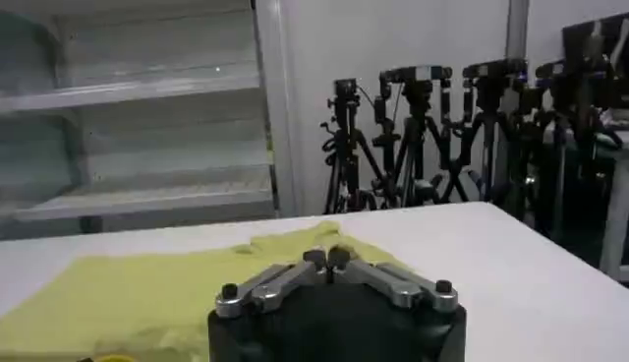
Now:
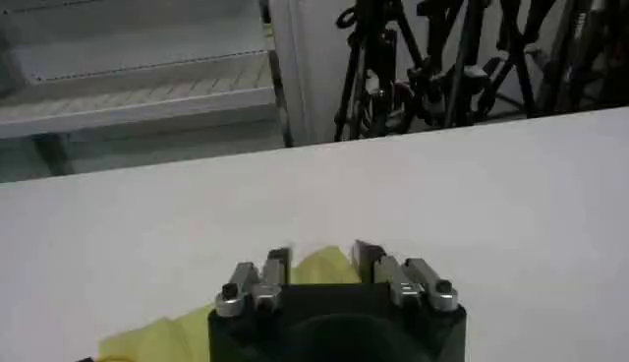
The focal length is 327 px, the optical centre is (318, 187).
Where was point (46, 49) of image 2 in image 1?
[111, 157]
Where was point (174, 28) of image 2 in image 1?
[205, 146]
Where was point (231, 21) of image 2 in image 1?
[247, 143]
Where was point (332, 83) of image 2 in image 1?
[320, 190]
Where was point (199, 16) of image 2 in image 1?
[224, 139]
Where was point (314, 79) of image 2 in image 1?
[307, 186]
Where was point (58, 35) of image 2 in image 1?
[122, 149]
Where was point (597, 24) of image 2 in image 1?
[496, 155]
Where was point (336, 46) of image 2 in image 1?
[324, 163]
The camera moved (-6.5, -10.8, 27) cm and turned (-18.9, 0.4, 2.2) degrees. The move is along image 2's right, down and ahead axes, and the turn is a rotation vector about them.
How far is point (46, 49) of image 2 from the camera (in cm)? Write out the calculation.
In image 1: (111, 157)
Lens distortion: small
Corrected for the turn = (111, 157) rotated by (18.9, -0.4, -2.2) degrees = (86, 49)
Shift in x = 86 - 46 = 40 px
Pixels from centre = 86 - 318 = -232 px
Depth = (focal length * move right - pixels from centre * move ahead) / shift = (327 * (-6.5) - (-232) * 27) / 40 = (-2125.5 - (-6264)) / 40 = 4138.5 / 40 = 103.5 cm
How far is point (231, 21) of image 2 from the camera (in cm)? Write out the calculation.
In image 1: (247, 143)
Lens distortion: small
Corrected for the turn = (247, 143) rotated by (18.9, -0.4, -2.2) degrees = (233, 27)
Shift in y = 27 - 21 = 6 px, too small to triangulate
Depth ≈ 101.6 cm
